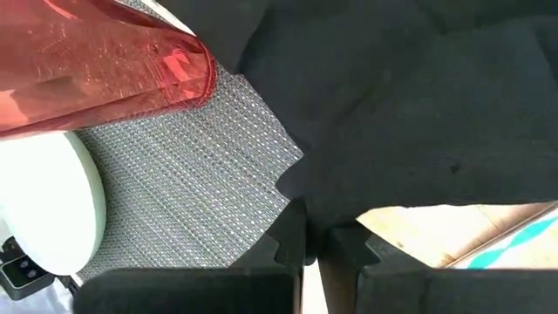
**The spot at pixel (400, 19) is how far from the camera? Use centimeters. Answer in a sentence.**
The spot at pixel (400, 19) is at a depth of 16.8 cm.

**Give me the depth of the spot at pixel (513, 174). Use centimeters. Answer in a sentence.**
The camera sees the spot at pixel (513, 174) at a depth of 15.1 cm.

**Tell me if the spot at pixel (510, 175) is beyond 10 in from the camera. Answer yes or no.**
no

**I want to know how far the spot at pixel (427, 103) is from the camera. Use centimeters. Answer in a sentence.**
Looking through the camera, the spot at pixel (427, 103) is about 15.9 cm away.

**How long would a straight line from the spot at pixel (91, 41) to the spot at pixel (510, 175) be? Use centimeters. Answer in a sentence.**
The distance separating the spot at pixel (91, 41) and the spot at pixel (510, 175) is roughly 22.9 cm.

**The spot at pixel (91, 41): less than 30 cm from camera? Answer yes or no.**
yes

